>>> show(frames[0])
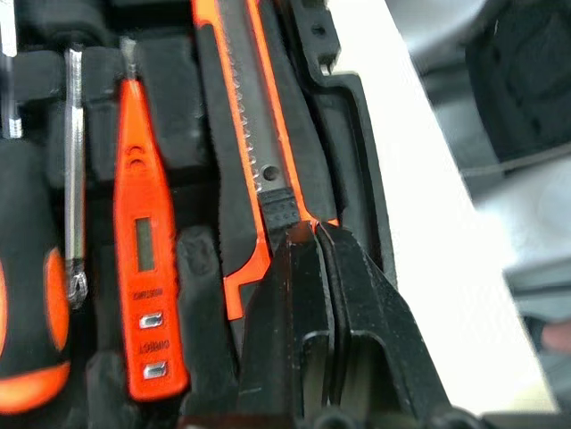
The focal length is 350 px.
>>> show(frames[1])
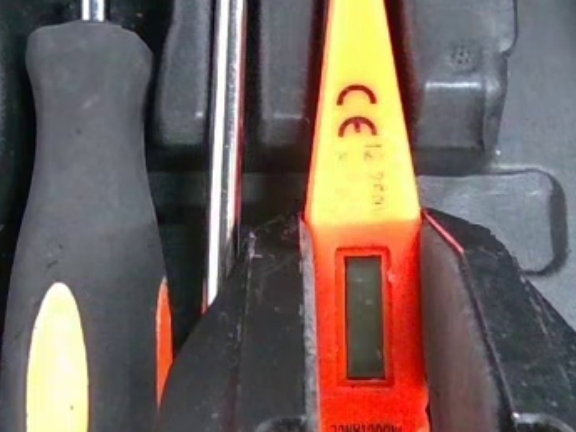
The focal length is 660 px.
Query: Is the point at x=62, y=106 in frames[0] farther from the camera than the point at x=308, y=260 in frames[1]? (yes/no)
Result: Yes.
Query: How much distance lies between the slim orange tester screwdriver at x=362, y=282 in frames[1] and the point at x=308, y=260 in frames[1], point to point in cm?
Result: 1 cm.
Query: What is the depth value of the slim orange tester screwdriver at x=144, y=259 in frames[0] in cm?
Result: 10 cm.
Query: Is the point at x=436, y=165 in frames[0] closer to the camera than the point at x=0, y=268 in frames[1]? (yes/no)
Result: No.
